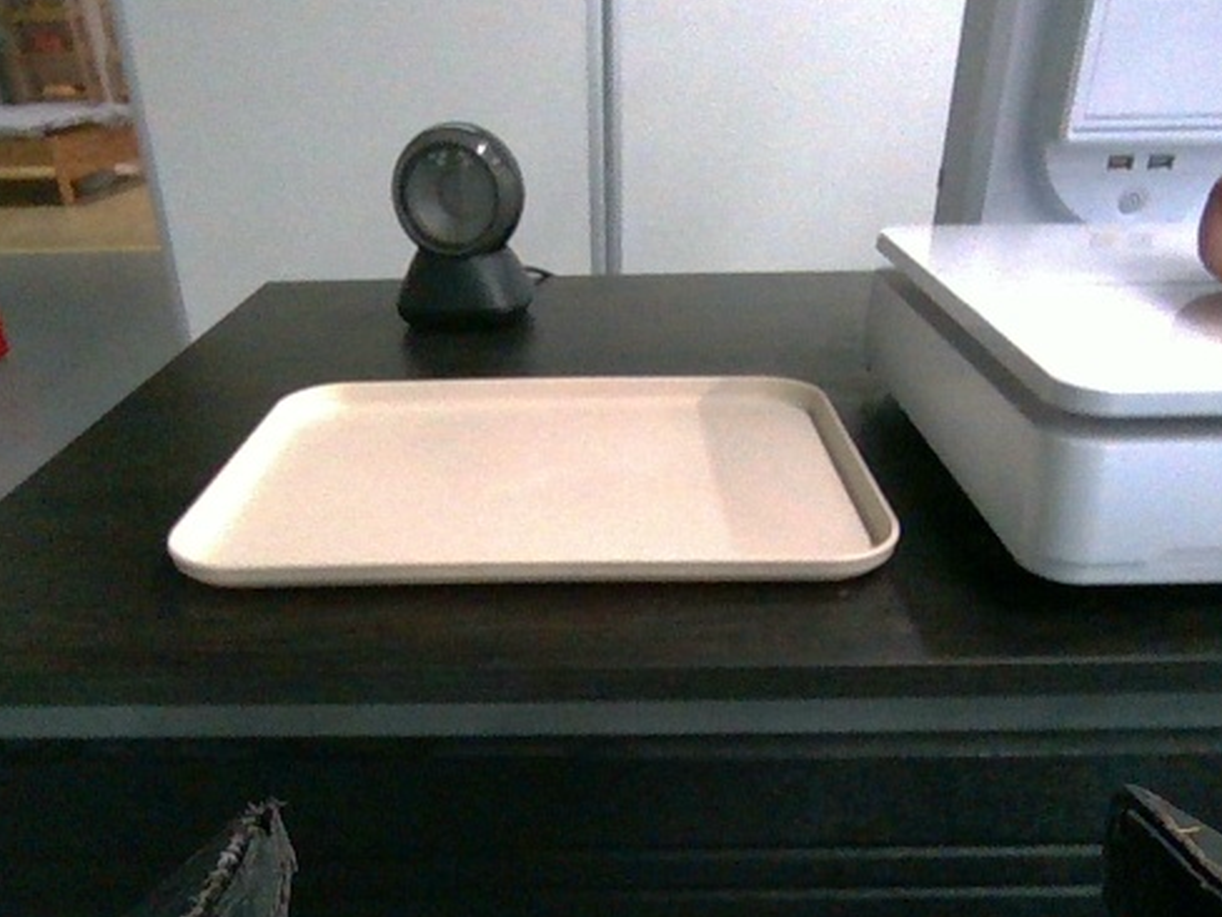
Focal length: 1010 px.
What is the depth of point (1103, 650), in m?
0.35
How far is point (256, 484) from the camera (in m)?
0.49
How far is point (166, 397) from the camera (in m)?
0.62
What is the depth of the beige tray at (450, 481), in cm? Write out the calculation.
True size ~ 30.3 cm
Opposite edges: (210, 484), (869, 476)
Size in pixels = sqrt((869 - 210)**2 + (484 - 476)**2) = 659 px
Distance from the camera = focal length * true size / size in pixels = 1010 * 30.3 / 659 = 46.4 cm
